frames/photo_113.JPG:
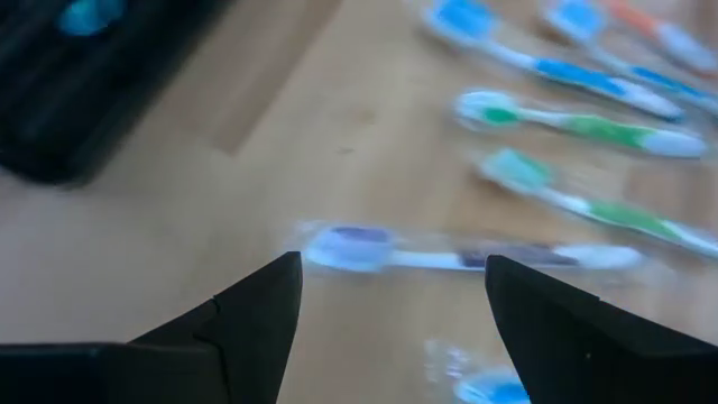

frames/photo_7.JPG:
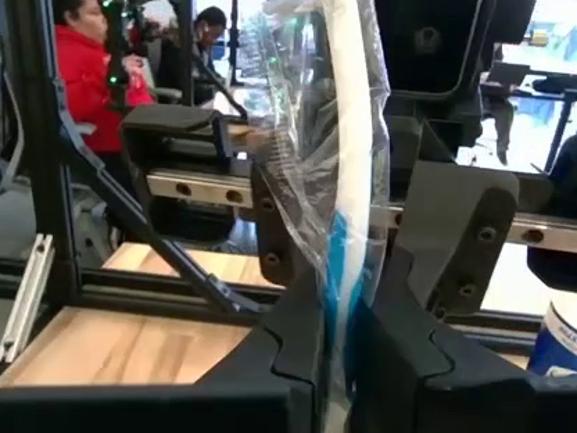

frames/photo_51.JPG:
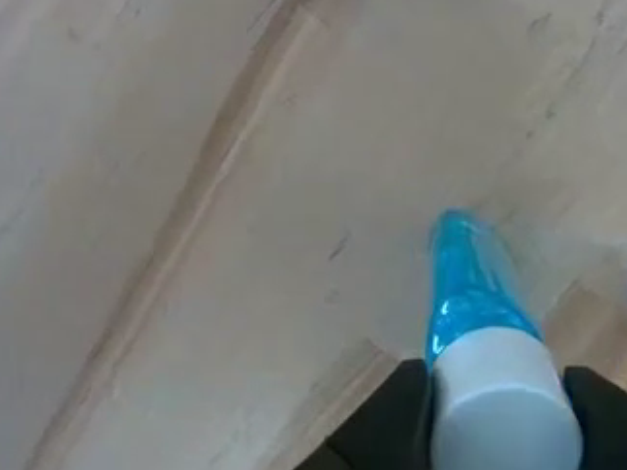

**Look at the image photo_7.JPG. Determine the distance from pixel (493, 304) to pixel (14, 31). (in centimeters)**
70.0 centimeters

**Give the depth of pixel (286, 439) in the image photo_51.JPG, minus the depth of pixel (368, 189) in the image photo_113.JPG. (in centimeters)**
4.5 centimeters

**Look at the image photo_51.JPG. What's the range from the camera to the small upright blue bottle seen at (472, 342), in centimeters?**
10.1 centimeters

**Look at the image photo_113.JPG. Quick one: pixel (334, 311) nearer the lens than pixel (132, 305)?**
No

